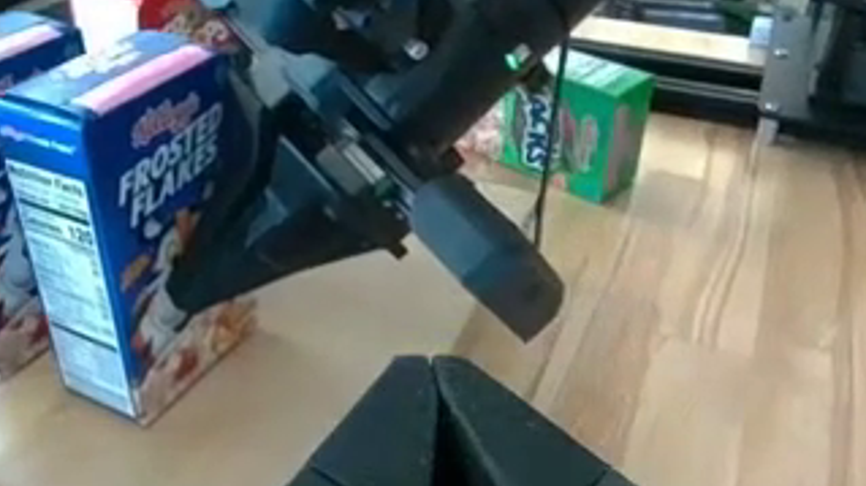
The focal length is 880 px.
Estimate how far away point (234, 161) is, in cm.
30.5
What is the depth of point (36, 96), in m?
0.264
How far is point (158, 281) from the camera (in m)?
0.305
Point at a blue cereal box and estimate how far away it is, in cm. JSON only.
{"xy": [120, 126], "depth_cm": 26.8}
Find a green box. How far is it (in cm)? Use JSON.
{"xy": [609, 90], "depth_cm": 50.1}
